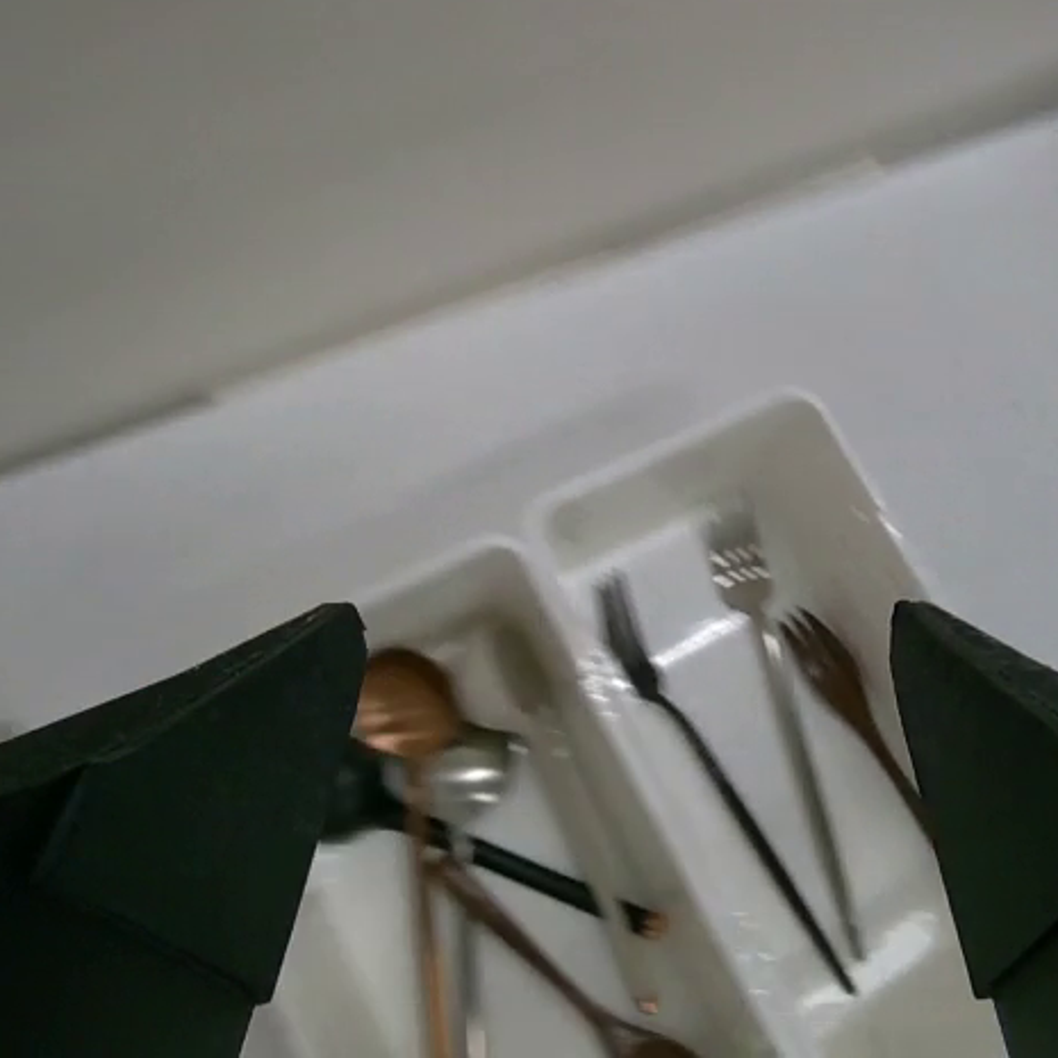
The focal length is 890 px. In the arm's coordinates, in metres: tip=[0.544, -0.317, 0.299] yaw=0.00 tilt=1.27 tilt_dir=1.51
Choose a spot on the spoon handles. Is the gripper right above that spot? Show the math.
Spoon handles: pixel (424, 947)
Spot straight below the gripper: (527, 777)
Offset right in the image ≈ -0.039 m
Offset up in the image ≈ -0.068 m
Image right, in the arm's axes = (cos(yaw), sin(yaw)) = (cos(0.00), sin(0.00)) = (1.000, 0.000)
Image up, in the arm's axes = (-sin(yaw), cos(yaw)) = (0.000, 1.000)
Move = offset right × image right + offset up × image up = -0.039 × (1.000, 0.000) + (-0.068) × (0.000, 1.000) = (-0.039, -0.068) m
New position = tip + move = (0.544, -0.317) + (-0.039, -0.068) = (0.505, -0.385) m
Distance to move = √((-0.039)² + (-0.068)²) = 0.078 m
Lined up (within 0.02 m)? 0.078 ≥ 0.02, so no
